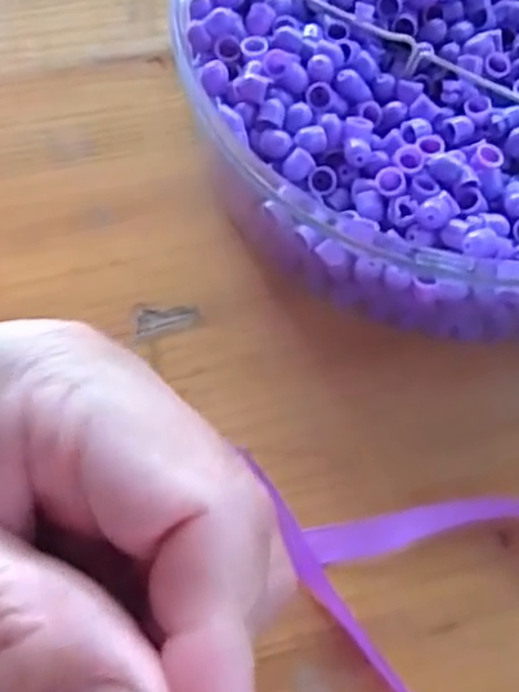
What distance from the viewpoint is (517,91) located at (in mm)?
255

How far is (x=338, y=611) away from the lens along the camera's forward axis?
22.6 cm

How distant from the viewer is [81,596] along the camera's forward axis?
0.396 ft

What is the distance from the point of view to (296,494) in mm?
241

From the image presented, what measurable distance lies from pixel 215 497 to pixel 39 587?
0.028 m

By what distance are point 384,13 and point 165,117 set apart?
84mm

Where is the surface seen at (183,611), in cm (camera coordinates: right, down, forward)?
(-1.1, 3.7, 11.7)

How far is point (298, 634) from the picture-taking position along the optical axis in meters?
0.225

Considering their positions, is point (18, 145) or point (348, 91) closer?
point (348, 91)

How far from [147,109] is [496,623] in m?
0.203

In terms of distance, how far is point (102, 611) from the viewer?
120 mm

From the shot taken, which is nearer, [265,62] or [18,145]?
[265,62]

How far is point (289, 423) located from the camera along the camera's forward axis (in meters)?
0.247

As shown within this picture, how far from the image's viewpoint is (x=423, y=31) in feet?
0.870

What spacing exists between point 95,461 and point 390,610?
13.3 cm

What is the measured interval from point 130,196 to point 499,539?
161 millimetres

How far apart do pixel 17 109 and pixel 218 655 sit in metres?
0.235

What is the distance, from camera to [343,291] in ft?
0.816

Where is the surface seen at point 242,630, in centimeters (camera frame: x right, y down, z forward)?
(-0.2, 4.0, 11.7)

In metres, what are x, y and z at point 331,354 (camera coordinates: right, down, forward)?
(0.023, 0.002, 0.253)
